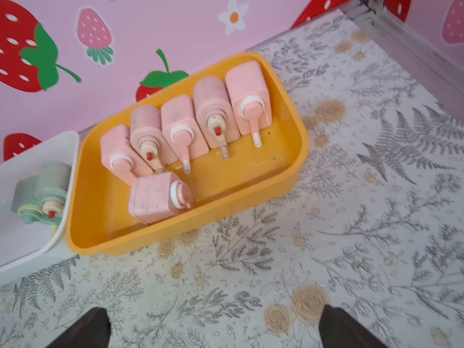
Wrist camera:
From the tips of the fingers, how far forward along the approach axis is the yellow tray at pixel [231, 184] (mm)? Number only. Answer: 257
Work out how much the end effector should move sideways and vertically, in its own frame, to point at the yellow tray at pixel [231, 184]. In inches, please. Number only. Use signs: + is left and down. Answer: [-1.0, 2.1]
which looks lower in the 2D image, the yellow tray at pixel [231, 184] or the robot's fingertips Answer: the robot's fingertips
